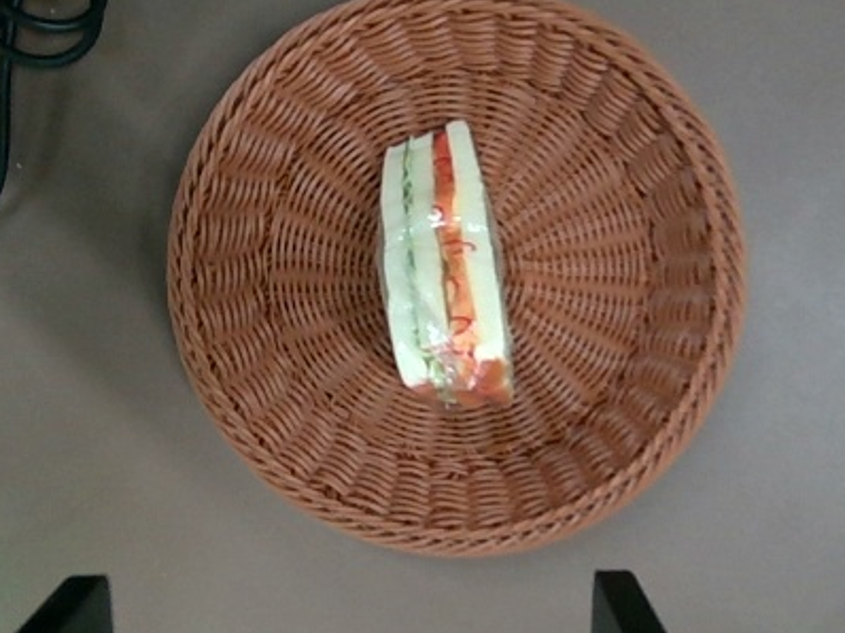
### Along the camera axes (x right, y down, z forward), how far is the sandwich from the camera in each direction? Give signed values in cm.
(-0.5, -2.3, 37.4)

